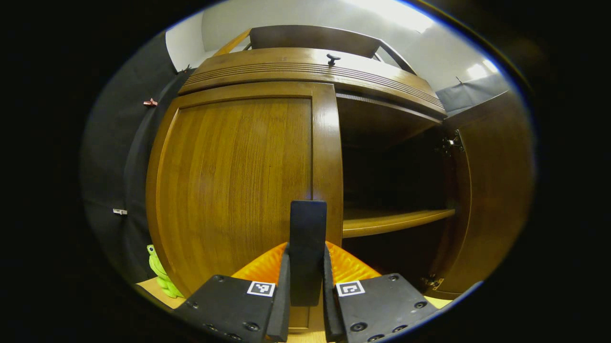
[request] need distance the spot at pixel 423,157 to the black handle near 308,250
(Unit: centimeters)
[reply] That's roughly 38.0 cm.
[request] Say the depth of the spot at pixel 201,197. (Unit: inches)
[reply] Depth: 6.0 in.
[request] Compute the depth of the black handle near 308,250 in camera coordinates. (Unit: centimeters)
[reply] It's 11.4 cm away.
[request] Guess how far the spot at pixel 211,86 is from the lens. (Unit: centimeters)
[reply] Estimated at 18.0 cm.
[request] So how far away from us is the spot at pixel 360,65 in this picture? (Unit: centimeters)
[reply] I'd say 21.5 cm.
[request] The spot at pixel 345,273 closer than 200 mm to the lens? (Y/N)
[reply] Y
